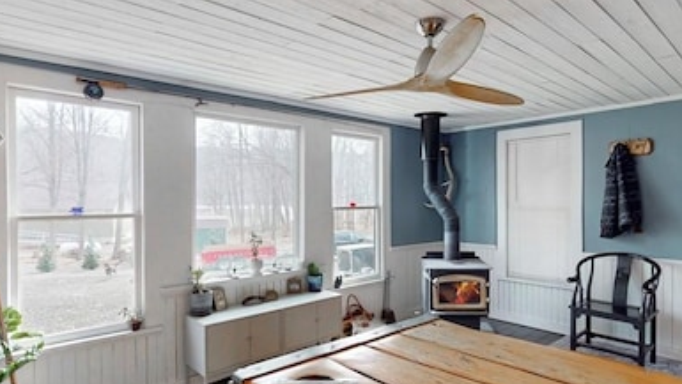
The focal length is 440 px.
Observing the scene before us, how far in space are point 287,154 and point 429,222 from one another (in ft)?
6.84

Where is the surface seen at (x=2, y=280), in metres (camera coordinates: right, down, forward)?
(-1.92, 0.51, 2.63)

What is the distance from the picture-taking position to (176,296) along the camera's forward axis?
10.6 feet

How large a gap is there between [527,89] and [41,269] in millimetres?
3547

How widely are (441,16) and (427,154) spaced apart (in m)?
2.39

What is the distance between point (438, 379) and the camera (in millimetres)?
1196

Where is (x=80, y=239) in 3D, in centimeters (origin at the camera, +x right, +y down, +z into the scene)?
(-165, 31, 291)

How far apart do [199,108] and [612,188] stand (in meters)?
3.58

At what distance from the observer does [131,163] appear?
3136 mm

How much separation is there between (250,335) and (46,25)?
7.33 feet

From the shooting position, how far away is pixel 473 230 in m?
5.08

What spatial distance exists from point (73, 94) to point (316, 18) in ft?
5.70

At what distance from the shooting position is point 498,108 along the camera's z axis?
4.02 m

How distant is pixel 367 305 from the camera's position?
451 cm

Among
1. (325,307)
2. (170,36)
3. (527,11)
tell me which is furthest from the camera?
(325,307)

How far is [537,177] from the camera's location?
452 cm

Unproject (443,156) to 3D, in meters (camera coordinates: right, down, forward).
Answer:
(1.24, -0.42, 5.13)

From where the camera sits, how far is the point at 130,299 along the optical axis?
3.09 m

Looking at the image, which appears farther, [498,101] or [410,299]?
[410,299]

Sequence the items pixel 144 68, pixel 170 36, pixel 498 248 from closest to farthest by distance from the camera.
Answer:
pixel 170 36 → pixel 144 68 → pixel 498 248

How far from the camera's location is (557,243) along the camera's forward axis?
436 centimetres

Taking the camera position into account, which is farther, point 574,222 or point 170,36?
point 574,222

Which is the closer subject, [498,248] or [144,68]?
[144,68]
